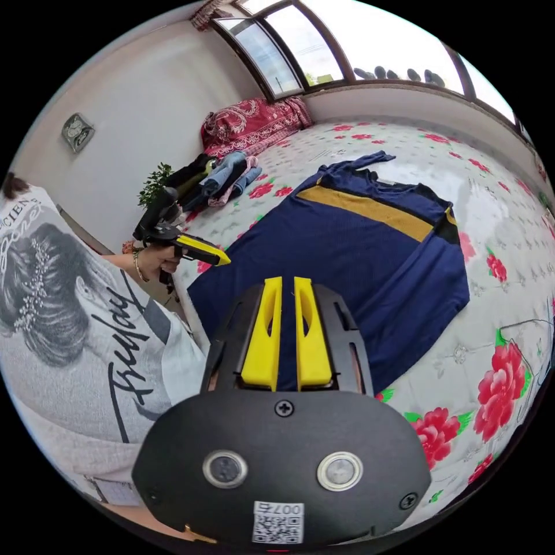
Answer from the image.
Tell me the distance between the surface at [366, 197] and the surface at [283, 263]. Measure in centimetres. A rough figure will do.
approx. 31 centimetres
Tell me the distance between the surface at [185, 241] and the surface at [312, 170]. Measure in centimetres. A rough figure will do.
approx. 61 centimetres
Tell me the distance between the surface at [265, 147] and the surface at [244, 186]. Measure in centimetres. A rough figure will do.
approx. 83 centimetres
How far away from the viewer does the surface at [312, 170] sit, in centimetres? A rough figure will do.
approx. 59 centimetres
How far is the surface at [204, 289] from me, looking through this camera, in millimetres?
approx. 444 millimetres
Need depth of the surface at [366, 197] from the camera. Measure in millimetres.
approx. 381 millimetres
